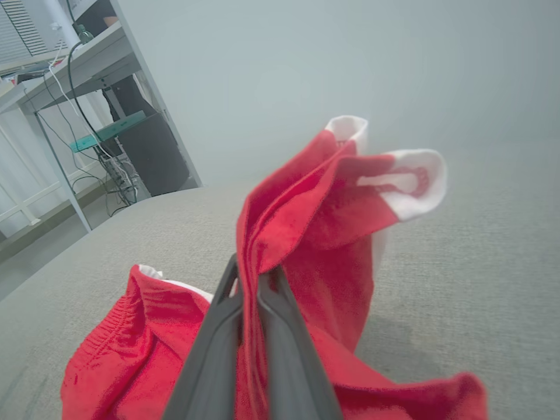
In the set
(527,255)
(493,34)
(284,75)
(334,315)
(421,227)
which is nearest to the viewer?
(334,315)

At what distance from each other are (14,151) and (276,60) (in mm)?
2112

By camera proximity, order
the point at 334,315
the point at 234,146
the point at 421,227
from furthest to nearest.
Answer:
the point at 234,146 > the point at 421,227 > the point at 334,315

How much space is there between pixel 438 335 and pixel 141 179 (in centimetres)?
170.6

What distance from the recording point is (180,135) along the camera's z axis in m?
0.929

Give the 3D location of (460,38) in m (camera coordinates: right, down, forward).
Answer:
(0.329, -0.313, 0.577)

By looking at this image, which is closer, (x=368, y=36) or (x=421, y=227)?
(x=421, y=227)

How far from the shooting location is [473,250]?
22.1 cm

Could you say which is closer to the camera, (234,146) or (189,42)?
(189,42)

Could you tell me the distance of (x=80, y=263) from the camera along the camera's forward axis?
41.7 cm

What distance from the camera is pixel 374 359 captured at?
17.2cm

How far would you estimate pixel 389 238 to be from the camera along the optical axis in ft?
0.834

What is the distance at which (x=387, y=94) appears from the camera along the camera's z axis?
0.667m

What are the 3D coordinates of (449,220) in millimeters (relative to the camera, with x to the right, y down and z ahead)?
(142, 10, 258)

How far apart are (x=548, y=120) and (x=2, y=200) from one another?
2660 millimetres

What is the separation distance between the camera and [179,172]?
78.95 inches

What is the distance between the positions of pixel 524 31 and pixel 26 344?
88.5 centimetres

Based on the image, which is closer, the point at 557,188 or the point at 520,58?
the point at 557,188

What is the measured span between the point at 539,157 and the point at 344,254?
1.025 feet

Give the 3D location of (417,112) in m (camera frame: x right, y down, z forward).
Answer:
(0.292, -0.208, 0.665)

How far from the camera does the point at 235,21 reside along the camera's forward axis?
692mm

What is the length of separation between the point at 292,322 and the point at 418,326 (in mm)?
148

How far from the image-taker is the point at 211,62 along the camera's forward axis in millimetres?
764
